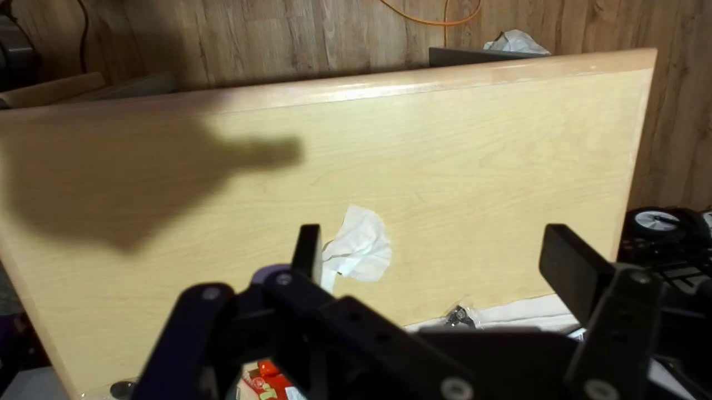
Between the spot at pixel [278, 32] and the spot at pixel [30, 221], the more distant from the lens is the spot at pixel [278, 32].
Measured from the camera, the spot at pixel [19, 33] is 1065 mm away.
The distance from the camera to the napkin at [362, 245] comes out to 605 mm.
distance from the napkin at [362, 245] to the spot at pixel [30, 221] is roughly 429 mm
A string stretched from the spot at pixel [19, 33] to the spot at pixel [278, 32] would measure 668 mm.
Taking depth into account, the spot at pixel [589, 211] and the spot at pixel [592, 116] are 158 mm apart.
